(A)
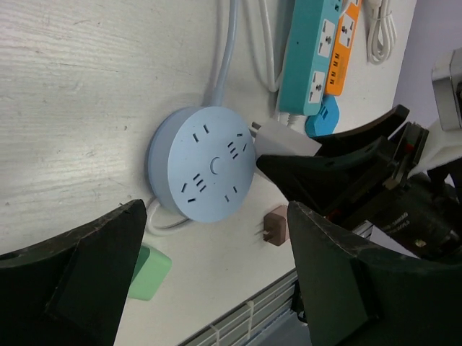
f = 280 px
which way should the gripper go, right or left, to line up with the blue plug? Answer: right
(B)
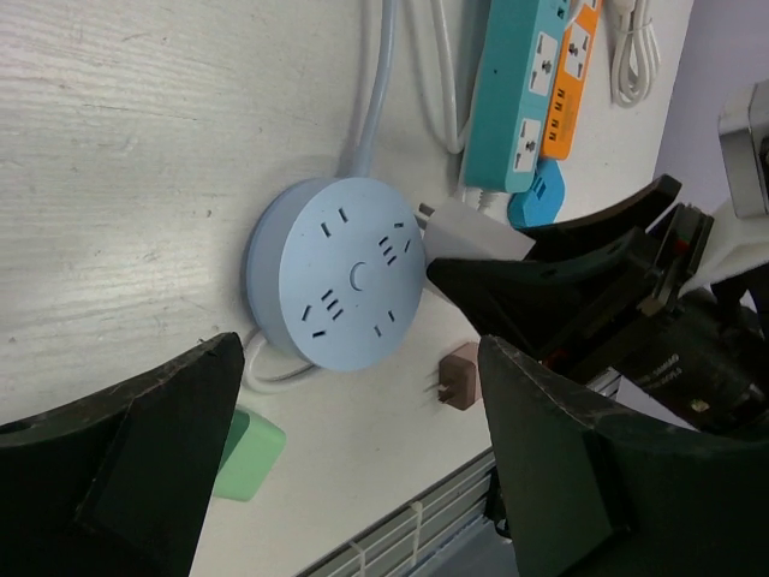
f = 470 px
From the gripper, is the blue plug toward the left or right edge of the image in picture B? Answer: right
